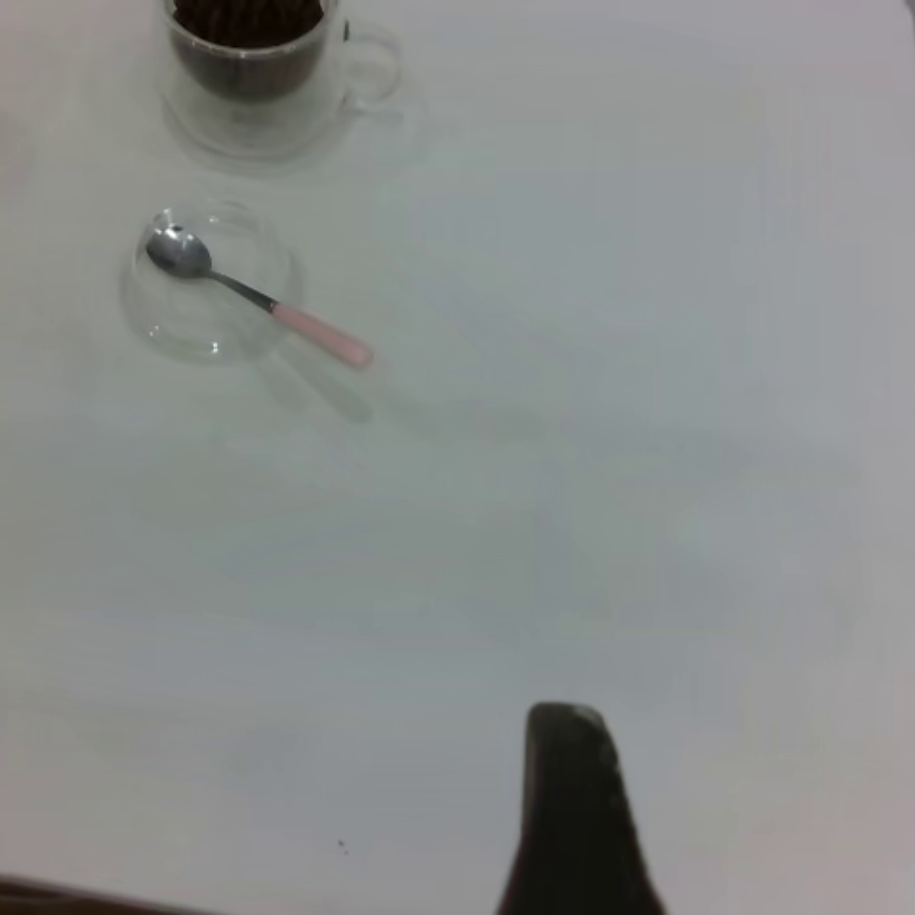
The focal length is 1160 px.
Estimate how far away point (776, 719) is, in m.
0.47
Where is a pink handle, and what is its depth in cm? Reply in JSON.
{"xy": [345, 347], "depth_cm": 54.1}
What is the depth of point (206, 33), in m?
0.57
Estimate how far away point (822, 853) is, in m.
0.45
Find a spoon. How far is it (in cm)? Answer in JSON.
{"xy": [172, 248], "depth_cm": 56.0}
